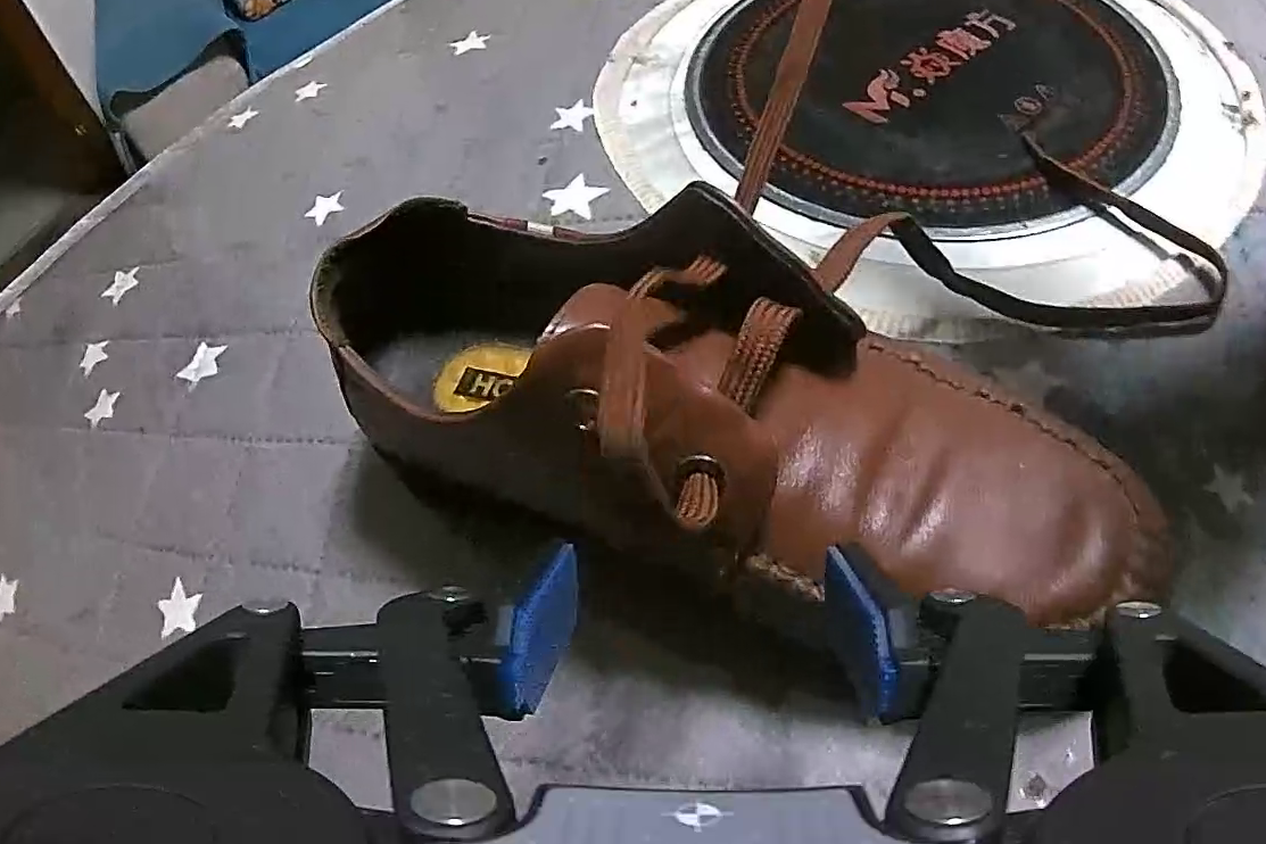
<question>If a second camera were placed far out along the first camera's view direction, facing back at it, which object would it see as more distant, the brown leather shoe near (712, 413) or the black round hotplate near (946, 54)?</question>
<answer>the brown leather shoe</answer>
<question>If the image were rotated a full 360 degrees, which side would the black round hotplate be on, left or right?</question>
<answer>right</answer>
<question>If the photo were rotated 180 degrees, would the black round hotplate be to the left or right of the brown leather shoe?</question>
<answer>left</answer>
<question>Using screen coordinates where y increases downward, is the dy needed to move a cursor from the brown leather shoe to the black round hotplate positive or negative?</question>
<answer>negative</answer>
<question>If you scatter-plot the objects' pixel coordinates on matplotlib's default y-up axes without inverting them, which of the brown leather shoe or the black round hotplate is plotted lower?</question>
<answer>the black round hotplate</answer>
